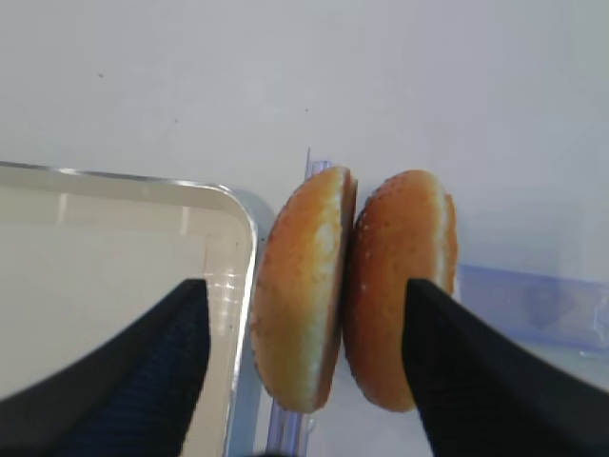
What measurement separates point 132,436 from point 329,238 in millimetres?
82

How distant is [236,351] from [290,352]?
105 mm

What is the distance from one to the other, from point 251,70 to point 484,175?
0.141 m

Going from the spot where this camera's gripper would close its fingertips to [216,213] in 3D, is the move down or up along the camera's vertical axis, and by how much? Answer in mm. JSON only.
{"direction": "up", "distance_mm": 25}

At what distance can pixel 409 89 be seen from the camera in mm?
254

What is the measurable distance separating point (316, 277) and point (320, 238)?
0.012 m

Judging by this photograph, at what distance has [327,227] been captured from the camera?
0.472ft

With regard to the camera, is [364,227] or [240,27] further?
[240,27]

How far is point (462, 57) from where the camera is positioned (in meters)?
0.253

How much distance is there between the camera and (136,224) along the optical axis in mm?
257

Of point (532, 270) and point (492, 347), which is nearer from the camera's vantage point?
point (492, 347)

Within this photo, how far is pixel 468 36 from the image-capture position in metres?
0.254

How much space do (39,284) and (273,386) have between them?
17.4 cm

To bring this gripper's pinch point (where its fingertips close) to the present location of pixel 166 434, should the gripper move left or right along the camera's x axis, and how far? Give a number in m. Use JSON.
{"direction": "left", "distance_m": 0.026}

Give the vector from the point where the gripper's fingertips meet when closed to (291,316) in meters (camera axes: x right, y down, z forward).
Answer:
(-0.004, 0.006, 0.017)

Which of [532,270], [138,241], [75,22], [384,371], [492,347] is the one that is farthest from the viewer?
[75,22]

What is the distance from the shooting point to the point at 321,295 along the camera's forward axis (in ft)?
0.450

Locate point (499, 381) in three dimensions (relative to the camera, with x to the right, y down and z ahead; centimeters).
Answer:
(3.0, 2.6, 7.2)

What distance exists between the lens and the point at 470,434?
0.080 metres

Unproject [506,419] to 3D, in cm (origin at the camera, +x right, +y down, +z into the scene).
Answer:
(2.8, 2.9, 6.6)

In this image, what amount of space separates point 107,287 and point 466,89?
8.73 inches

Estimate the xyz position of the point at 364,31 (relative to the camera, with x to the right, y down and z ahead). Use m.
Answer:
(0.032, -0.102, 0.262)

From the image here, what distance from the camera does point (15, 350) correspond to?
254 millimetres

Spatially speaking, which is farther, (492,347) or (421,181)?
(421,181)

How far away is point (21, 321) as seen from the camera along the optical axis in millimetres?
256

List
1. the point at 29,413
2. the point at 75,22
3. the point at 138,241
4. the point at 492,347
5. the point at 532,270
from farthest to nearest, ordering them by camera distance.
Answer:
1. the point at 75,22
2. the point at 138,241
3. the point at 532,270
4. the point at 492,347
5. the point at 29,413

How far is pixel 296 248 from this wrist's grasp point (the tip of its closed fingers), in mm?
26
